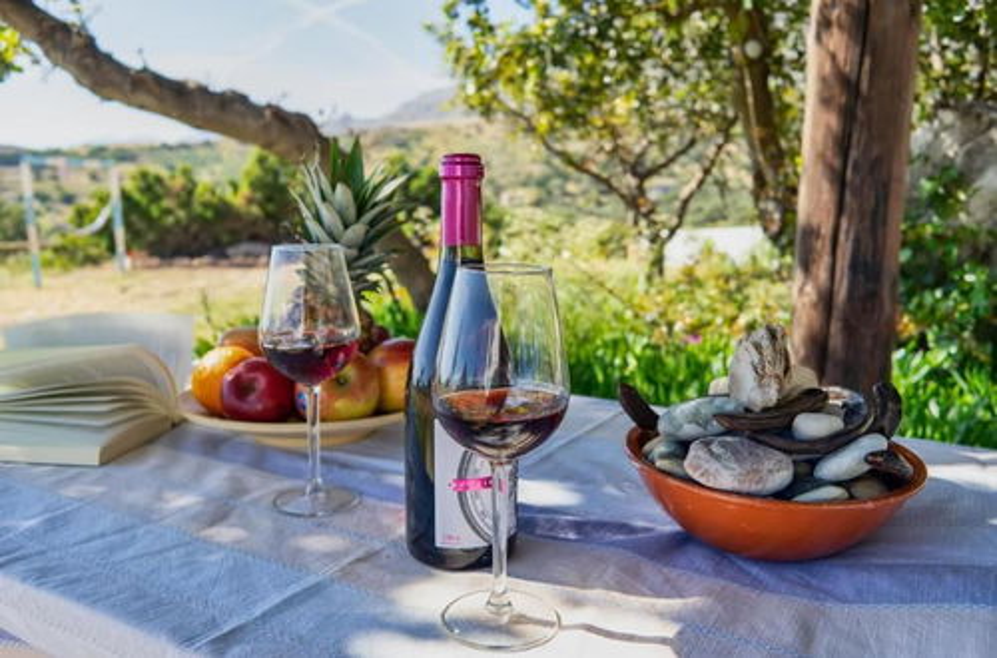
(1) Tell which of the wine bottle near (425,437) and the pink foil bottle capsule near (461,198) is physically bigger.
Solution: the wine bottle
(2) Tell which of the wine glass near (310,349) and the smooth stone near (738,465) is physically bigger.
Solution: the wine glass
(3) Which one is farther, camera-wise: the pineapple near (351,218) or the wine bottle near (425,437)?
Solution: the pineapple
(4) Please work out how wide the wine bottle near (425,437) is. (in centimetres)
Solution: roughly 9.5 centimetres
